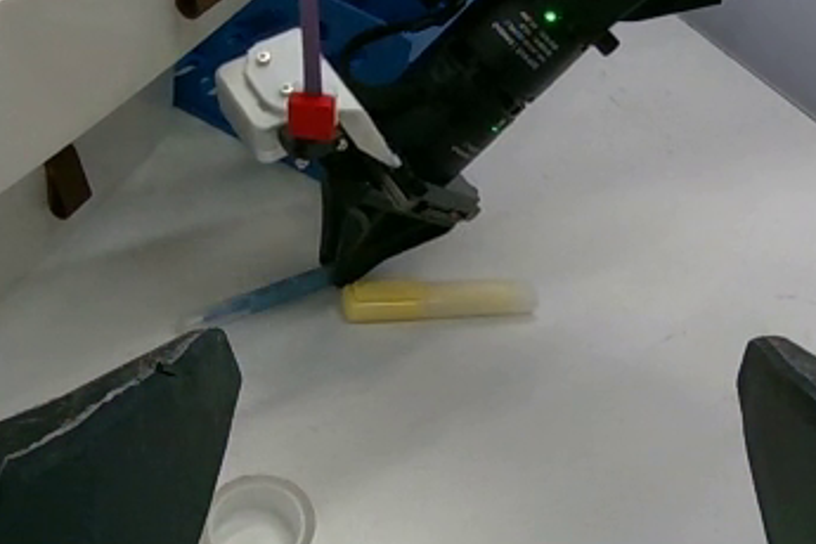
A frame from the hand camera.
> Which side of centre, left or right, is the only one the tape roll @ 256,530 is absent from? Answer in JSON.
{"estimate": "right"}
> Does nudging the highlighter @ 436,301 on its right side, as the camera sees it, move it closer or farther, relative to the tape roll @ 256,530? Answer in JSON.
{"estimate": "closer"}
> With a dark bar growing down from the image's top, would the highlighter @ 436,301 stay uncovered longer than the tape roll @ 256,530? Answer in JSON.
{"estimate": "no"}
